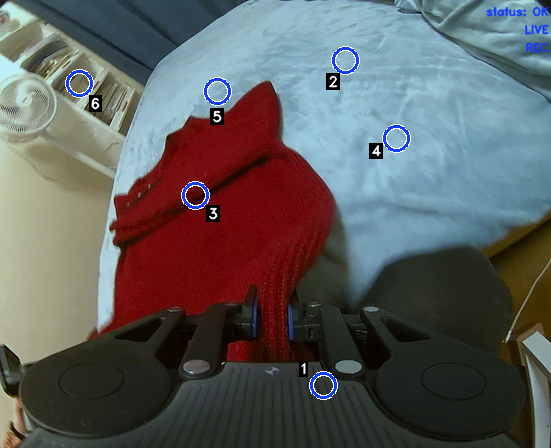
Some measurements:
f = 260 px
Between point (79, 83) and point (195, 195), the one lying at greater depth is point (79, 83).
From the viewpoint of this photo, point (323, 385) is 51 millimetres away.
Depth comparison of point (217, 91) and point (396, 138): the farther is point (217, 91).
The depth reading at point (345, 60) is 411 millimetres.
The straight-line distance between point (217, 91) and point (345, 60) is 360 millimetres.
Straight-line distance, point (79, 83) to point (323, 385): 1671 millimetres.
